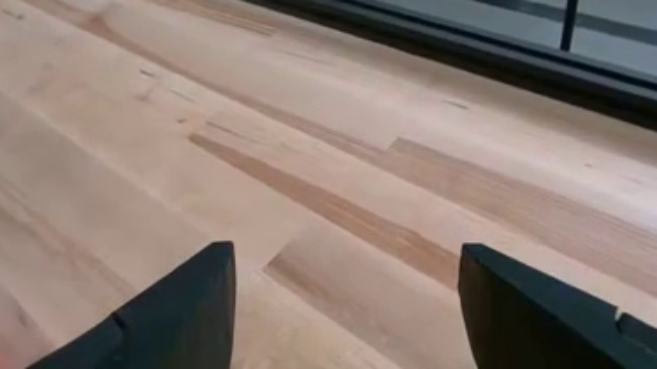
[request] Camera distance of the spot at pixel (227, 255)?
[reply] Its depth is about 3.9 inches.
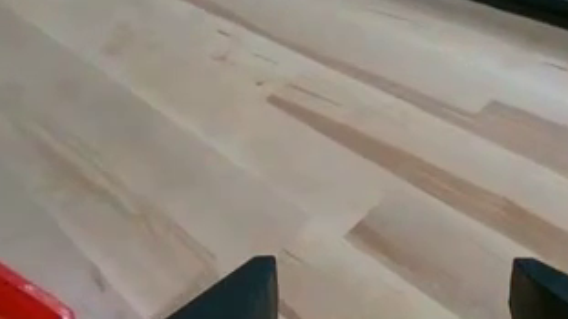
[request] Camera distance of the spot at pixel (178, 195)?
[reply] Its depth is about 13.3 inches.
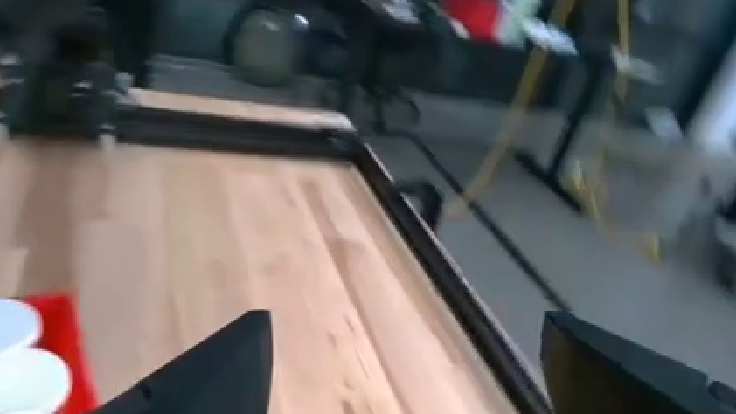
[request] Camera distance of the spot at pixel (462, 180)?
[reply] Its depth is about 126.1 inches.
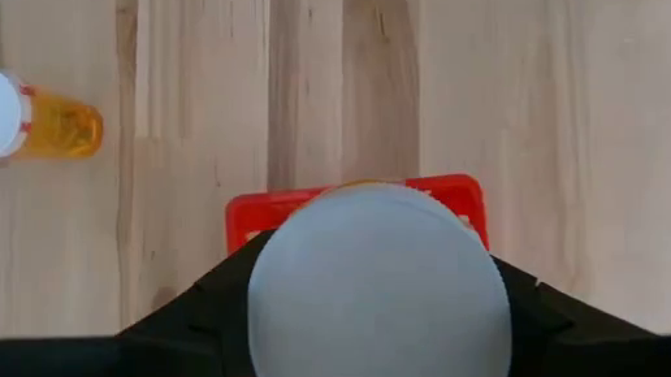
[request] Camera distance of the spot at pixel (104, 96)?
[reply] Its depth is about 10.4 inches.
